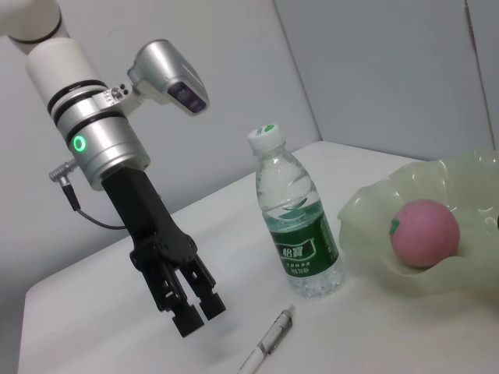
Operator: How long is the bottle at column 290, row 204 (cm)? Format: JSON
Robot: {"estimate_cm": 17.9}
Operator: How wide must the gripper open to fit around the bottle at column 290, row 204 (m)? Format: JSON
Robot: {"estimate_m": 0.057}
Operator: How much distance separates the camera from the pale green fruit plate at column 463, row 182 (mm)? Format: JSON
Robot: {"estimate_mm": 521}
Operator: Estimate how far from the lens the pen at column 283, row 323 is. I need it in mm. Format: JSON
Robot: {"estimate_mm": 449}
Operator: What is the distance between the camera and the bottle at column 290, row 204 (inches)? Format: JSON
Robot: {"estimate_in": 17.6}
